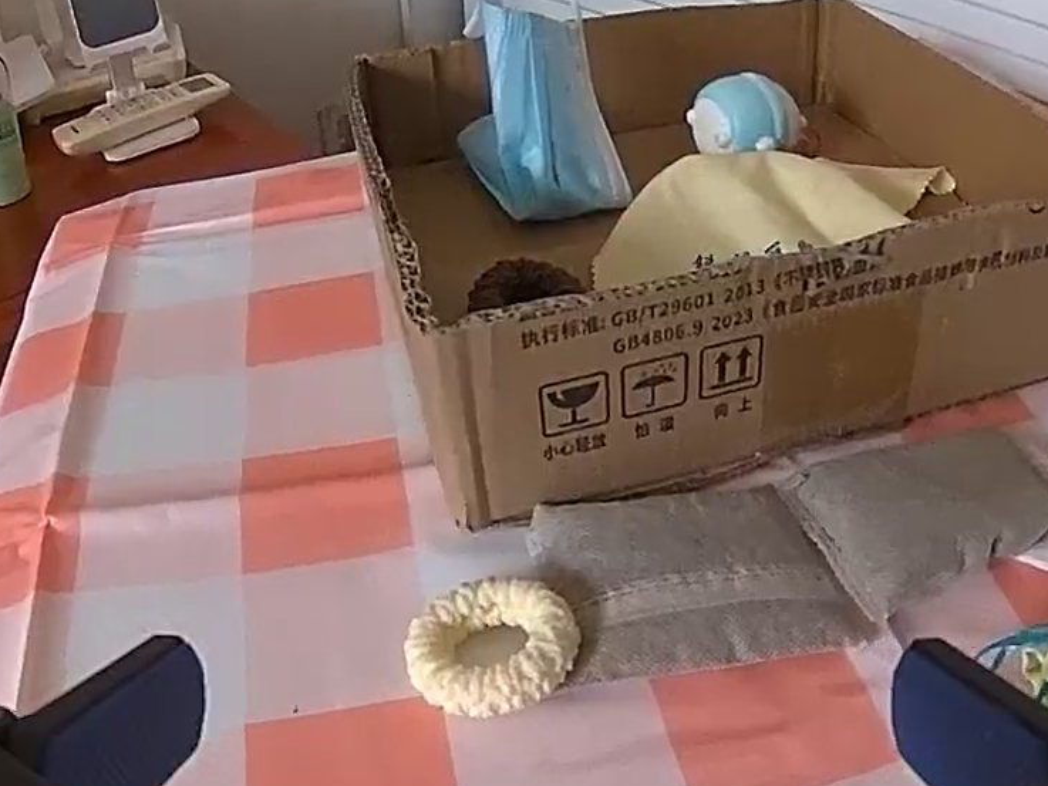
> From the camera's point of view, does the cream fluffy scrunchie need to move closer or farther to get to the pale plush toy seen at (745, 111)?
farther
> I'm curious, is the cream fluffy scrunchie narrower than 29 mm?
no
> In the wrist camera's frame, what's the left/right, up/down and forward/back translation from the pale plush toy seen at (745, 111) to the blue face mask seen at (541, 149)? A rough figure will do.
left by 89 mm, down by 25 mm, back by 28 mm
